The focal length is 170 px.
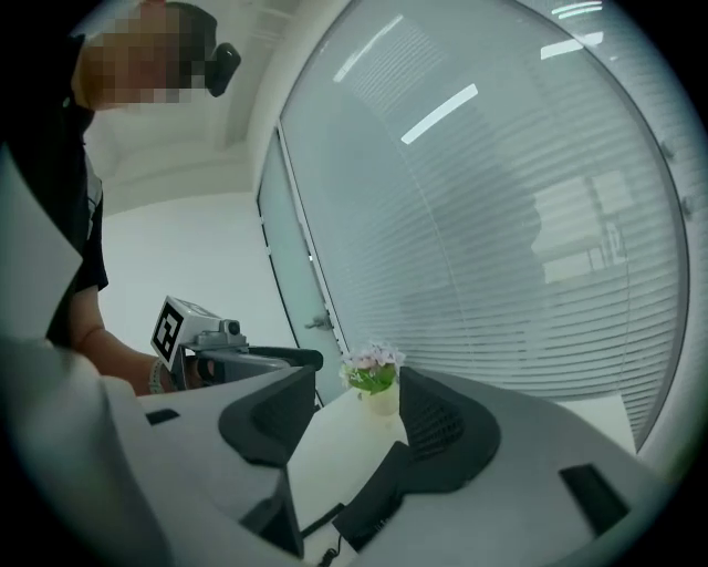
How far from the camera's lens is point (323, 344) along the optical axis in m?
0.991

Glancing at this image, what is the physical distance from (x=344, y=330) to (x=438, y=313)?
0.465 metres

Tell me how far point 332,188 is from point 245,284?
128.7 centimetres

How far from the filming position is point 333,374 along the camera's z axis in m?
1.011

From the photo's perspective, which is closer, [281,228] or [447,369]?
[447,369]

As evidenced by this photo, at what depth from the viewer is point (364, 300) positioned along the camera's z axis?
62.1cm

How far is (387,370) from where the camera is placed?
0.430 metres

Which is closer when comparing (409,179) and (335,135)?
(409,179)

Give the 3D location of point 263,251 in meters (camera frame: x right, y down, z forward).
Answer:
(-0.915, -0.301, 1.538)

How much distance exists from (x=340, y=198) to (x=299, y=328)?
1094 mm

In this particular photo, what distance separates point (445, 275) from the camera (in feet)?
1.252

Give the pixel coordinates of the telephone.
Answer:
[371,504]

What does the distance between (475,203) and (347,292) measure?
53.1 cm

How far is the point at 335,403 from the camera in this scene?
53.4cm

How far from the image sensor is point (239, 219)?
4.772ft

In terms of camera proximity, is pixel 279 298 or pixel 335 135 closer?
pixel 335 135

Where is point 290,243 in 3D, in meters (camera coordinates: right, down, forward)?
(-0.419, -0.252, 1.024)

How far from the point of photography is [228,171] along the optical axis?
4.907 feet
